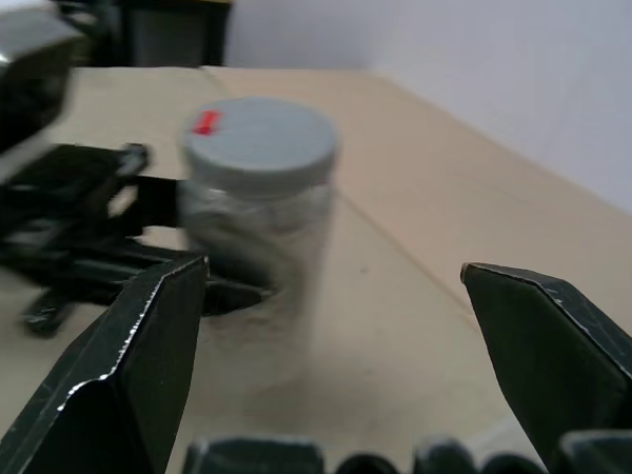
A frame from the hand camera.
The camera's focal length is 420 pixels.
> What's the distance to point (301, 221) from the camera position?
13.9 cm
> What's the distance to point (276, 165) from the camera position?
12.4 cm
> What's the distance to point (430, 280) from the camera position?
35.8 cm
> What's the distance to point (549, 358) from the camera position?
7.3 cm
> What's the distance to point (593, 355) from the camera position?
6.3 cm
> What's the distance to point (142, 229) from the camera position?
18.6 cm
